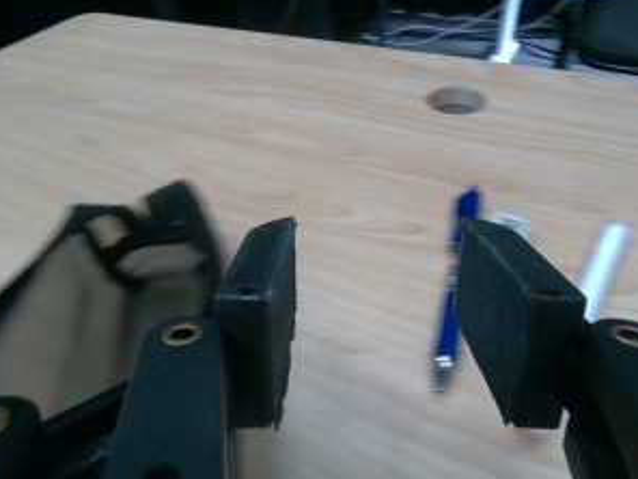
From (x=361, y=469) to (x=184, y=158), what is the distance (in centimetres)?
26.7

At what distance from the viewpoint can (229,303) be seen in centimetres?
7.3

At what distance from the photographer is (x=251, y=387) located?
0.077 m

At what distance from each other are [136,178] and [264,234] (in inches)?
11.48

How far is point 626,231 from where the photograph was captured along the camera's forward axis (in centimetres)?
27.0

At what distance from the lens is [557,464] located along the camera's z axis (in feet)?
0.606

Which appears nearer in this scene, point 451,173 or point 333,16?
point 451,173

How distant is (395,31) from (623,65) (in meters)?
1.239

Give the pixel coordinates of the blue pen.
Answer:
(455, 292)

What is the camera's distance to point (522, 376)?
75 millimetres

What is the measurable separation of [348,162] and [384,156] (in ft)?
0.092

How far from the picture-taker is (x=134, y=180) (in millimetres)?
354

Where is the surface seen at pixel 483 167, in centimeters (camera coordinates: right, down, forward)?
(11.7, -5.1, 32.7)

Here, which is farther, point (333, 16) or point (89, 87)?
point (333, 16)

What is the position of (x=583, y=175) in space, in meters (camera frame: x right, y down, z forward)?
(0.179, -0.043, 0.311)

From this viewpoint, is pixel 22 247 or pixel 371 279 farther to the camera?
pixel 22 247

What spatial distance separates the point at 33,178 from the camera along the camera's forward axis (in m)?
0.370

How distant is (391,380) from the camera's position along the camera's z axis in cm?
21.8
